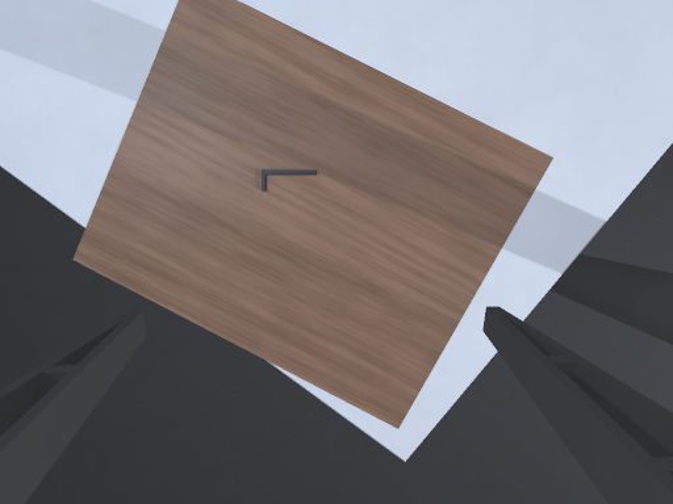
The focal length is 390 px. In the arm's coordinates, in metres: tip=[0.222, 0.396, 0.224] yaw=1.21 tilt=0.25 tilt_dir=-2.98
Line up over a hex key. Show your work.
Hex key: pixel (283, 172)
Where the gripper would land: (351, 246)
Error right in the picture: about -0.061 m
Error up in the picture: about 0.065 m
Picture right, in the arm's axes = (cos(yaw), sin(yaw)) = (cos(1.21), sin(1.21)) = (0.353, 0.936)
Picture up, in the arm's axes = (-sin(yaw), cos(yaw)) = (-0.936, 0.353)
Move = error right * picture right + error up * picture up = -0.061 * (0.353, 0.936) + 0.065 * (-0.936, 0.353) = (-0.082, -0.034) m
Goal = tip + move = (0.222, 0.396) + (-0.082, -0.034) = (0.140, 0.362) m
Length of the move = sqrt((-0.082)^2 + (-0.034)^2) = 0.089 m
Already lined up (within 0.02 m)? 0.089 >= 0.02, so no
